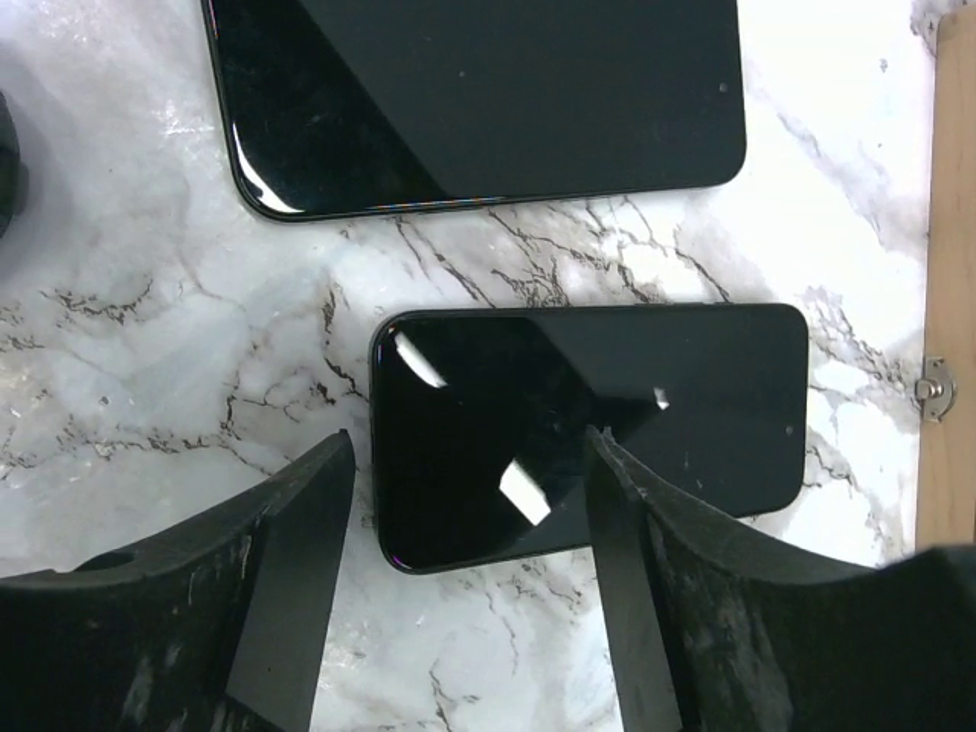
**Question:** To approach the marble from its side facing away from the gripper, should you come in from the right or left, in the camera's view?
**Answer:** left

**Question:** If you average the pixel positions of the phone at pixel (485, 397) and the marble, is the result to the right or left of the marble?
**Answer:** right

